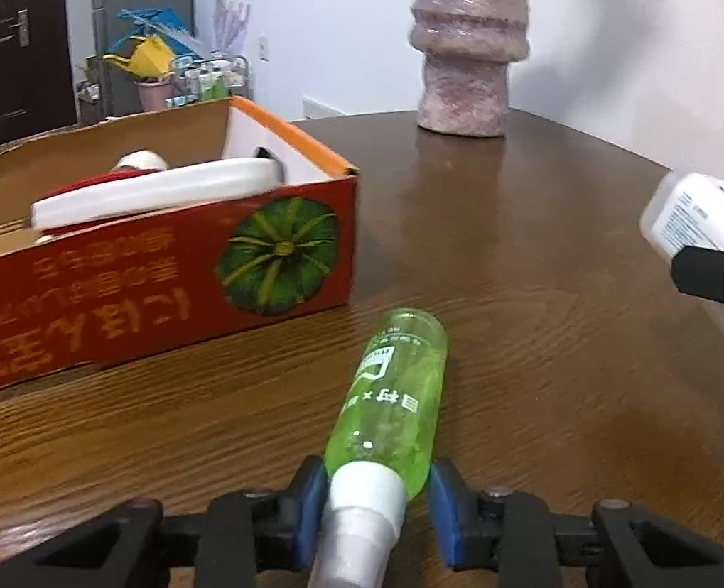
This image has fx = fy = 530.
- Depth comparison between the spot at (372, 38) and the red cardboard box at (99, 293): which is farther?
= spot at (372, 38)
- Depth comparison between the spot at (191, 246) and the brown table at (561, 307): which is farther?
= brown table at (561, 307)
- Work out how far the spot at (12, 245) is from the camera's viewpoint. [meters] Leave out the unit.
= 0.346
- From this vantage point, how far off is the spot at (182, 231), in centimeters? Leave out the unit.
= 21.2
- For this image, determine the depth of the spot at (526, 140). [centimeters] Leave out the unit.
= 60.0
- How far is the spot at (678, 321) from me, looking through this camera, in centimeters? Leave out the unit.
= 27.5
